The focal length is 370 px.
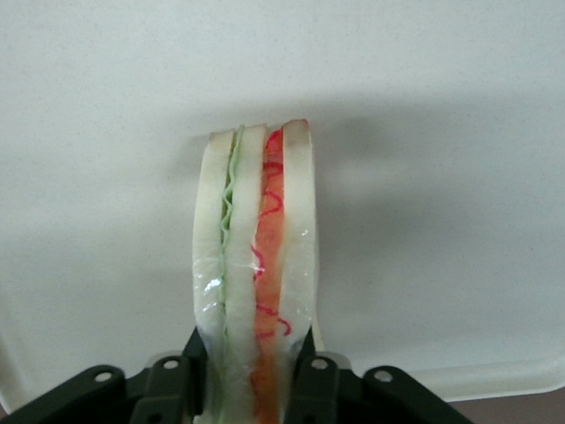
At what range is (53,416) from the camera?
0.093m

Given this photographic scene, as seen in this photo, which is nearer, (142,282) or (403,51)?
(403,51)

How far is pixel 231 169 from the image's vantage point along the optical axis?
142 mm

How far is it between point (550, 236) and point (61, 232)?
27.4cm

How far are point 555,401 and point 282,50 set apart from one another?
0.299 metres

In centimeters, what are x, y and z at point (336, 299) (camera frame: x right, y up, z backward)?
(3.2, -5.2, -22.0)

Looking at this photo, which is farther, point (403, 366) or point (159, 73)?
point (403, 366)

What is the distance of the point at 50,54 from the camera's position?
0.166 m

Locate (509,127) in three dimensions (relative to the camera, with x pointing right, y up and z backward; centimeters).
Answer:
(11.6, 4.3, -18.6)

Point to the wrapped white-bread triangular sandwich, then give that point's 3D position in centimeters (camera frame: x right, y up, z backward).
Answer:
[254, 267], at (-1.0, -1.9, -12.5)

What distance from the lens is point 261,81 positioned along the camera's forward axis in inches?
6.84

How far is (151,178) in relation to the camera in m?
0.189

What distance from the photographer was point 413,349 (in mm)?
237

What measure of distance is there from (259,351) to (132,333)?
0.435ft

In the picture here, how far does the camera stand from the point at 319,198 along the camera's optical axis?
0.644 feet

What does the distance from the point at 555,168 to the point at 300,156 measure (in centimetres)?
14.8

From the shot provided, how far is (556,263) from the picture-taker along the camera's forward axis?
0.217 meters

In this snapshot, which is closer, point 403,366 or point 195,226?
point 195,226
